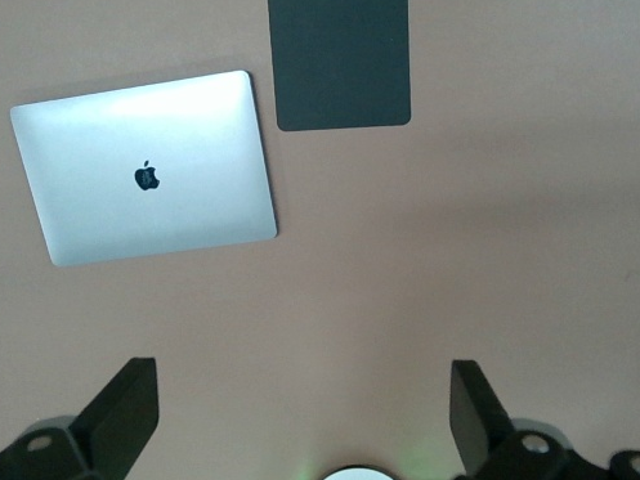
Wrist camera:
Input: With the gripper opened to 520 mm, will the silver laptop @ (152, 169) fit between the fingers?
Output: yep
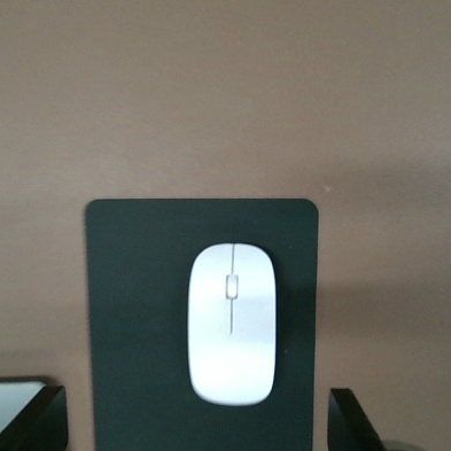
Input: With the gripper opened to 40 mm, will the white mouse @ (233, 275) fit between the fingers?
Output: nope
